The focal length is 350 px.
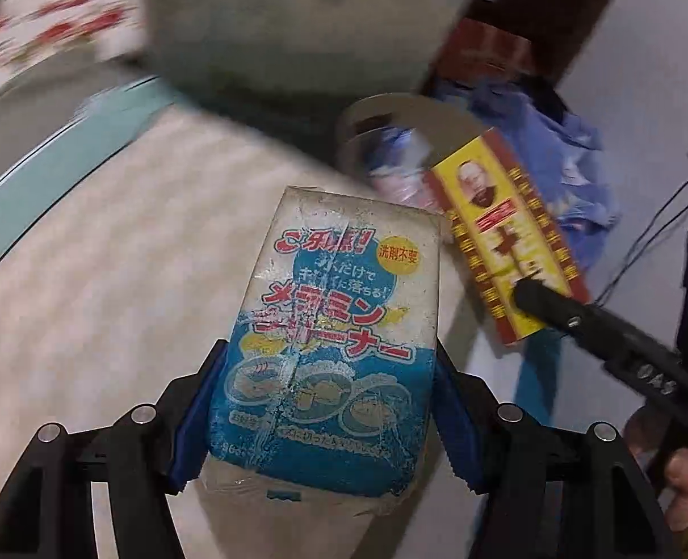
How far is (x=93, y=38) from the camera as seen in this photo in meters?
0.402

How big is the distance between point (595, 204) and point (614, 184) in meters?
0.123

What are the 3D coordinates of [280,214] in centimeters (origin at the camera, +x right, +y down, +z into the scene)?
(-2.3, -2.3, 12.0)

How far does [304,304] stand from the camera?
10.2cm

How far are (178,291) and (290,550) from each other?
14.7 centimetres

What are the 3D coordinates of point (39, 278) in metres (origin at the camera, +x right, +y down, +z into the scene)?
(-0.185, 0.003, 0.152)

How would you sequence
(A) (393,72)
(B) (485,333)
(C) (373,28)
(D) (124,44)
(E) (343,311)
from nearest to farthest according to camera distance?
(E) (343,311) < (B) (485,333) < (C) (373,28) < (A) (393,72) < (D) (124,44)

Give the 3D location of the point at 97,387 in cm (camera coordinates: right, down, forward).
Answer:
(-12.2, 5.6, 13.7)

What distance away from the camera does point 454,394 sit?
0.285 ft

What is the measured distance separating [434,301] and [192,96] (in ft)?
1.540

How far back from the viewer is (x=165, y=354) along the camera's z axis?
0.516ft

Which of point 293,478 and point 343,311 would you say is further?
point 343,311

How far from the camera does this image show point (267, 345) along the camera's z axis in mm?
95

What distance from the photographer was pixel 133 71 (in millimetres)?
285

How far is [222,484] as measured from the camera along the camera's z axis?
81 millimetres

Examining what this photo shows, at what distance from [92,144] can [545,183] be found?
0.759 meters

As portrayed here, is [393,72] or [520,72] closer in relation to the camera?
[393,72]

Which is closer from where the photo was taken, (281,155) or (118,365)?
(118,365)

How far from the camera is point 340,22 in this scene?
0.300m

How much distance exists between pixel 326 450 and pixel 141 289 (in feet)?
0.477

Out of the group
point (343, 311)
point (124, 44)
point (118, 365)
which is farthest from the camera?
point (124, 44)

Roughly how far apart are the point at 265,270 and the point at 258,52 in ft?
1.188

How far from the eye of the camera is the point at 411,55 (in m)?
0.335
